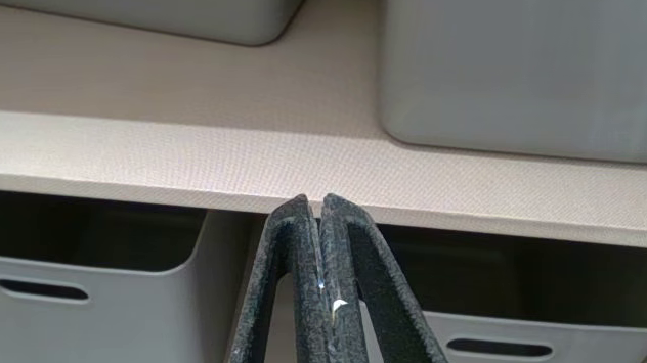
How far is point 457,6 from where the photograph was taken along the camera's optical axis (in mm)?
366

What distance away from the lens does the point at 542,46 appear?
1.248 ft

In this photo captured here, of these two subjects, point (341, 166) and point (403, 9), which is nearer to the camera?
point (403, 9)

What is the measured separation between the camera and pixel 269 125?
456mm

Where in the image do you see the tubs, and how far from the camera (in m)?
(54, 320), 0.540 m

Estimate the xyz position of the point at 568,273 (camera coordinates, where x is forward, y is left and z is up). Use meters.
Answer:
(0.693, -0.249, -0.095)

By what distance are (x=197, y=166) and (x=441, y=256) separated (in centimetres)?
48.7

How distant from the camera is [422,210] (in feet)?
1.332

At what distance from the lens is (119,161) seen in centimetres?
42.0

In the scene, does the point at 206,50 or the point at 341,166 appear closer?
the point at 341,166

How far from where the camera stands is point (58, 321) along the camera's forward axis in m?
0.542

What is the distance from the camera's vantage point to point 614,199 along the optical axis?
1.395 feet

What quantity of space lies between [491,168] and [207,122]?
191mm

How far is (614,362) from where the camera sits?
53.1cm

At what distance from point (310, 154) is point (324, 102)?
0.058 m

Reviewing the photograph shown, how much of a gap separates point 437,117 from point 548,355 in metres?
0.236

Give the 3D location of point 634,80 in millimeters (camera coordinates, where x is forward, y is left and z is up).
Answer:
(395, -174, 57)
